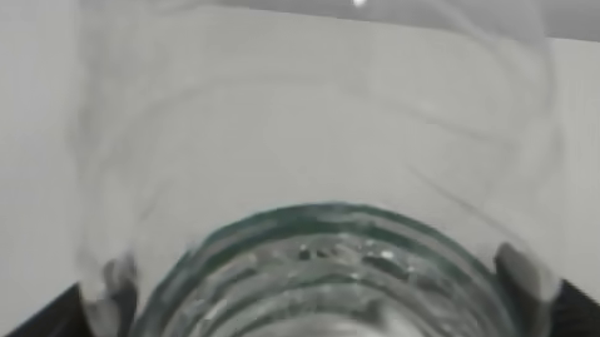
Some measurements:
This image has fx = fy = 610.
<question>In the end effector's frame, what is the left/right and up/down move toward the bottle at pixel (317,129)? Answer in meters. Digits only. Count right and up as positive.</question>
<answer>(0.005, -0.033)</answer>
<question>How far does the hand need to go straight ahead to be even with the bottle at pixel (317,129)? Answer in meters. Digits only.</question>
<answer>0.166</answer>
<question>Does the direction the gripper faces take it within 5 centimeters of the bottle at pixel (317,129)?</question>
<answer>Yes</answer>
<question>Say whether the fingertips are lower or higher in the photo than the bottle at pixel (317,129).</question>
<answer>Lower</answer>
